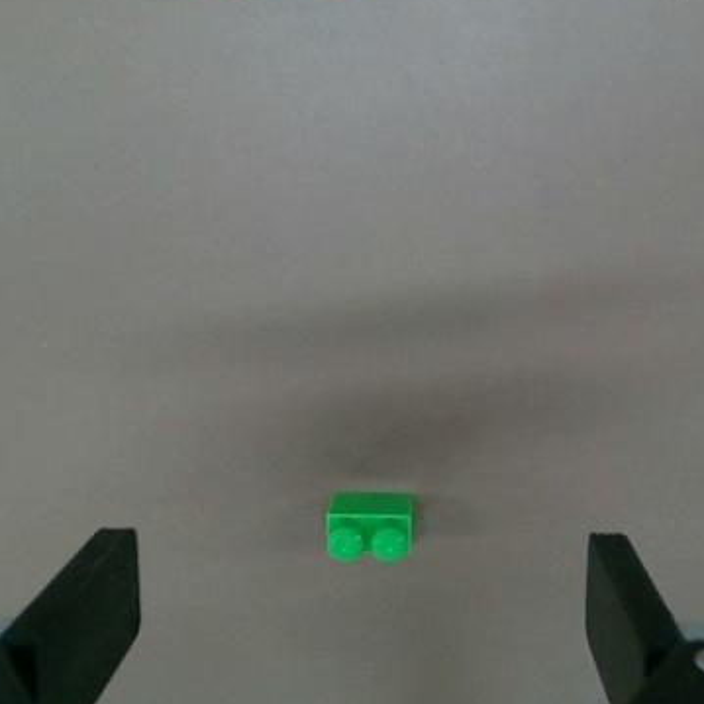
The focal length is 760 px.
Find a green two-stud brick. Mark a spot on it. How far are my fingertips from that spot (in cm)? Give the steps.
Where the fingertips would meet: at (366, 548), depth ≈ 16.4 cm
Green two-stud brick: at (365, 522), depth ≈ 56.1 cm
Forward = object depth - fingertip depth = 56.1 - 16.4 = 39.7 cm
Right of the fingertips ≈ -2.5 cm
Down from the fingertips ≈ 13.1 cm
Distance = √(forward² + right² + down²) = √(39.7² + (-2.5)² + 13.1²) = 41.9 cm
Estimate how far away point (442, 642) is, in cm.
61.7
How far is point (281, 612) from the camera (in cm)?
61.3
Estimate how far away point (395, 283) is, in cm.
56.6
